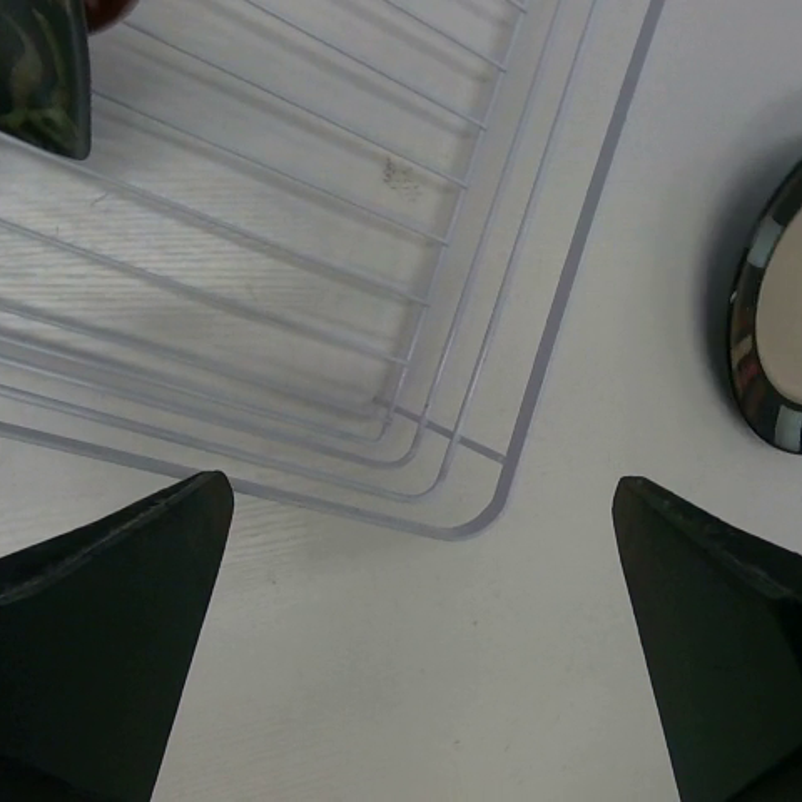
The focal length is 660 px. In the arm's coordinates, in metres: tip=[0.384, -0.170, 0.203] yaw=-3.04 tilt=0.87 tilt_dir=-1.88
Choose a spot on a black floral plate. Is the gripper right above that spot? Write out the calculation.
Black floral plate: at (19, 67)
Going straight down, the gripper lands at: (275, 411)
Gap right in the picture ≈ -0.089 m
Gap up in the picture ≈ 0.122 m
Picture right, in the arm's axes = (cos(yaw), sin(yaw)) = (cos(-3.04), sin(-3.04)) = (-0.995, -0.101)
Picture up, in the arm's axes = (-sin(yaw), cos(yaw)) = (0.101, -0.995)
Move = gap right * picture right + gap up * picture up = -0.089 * (-0.995, -0.101) + 0.122 * (0.101, -0.995) = (0.101, -0.112) m
New position = tip + move = (0.384, -0.170) + (0.101, -0.112) = (0.485, -0.282) m
Distance to move = sqrt(0.101^2 + (-0.112)^2) = 0.151 m
Lined up (within 0.02 m)? 0.151 >= 0.02, so no
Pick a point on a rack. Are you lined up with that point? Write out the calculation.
Rack: at (253, 284)
Going straight down, the gripper lands at: (275, 411)
Gap right in the picture ≈ -0.009 m
Gap up in the picture ≈ 0.059 m
Picture right, in the arm's axes = (cos(yaw), sin(yaw)) = (cos(-3.04), sin(-3.04)) = (-0.995, -0.101)
Picture up, in the arm's axes = (-sin(yaw), cos(yaw)) = (0.101, -0.995)
Move = gap right * picture right + gap up * picture up = -0.009 * (-0.995, -0.101) + 0.059 * (0.101, -0.995) = (0.015, -0.058) m
New position = tip + move = (0.384, -0.170) + (0.015, -0.058) = (0.399, -0.228) m
Distance to move = sqrt(0.015^2 + (-0.058)^2) = 0.060 m
Lined up (within 0.02 m)? 0.060 >= 0.02, so no
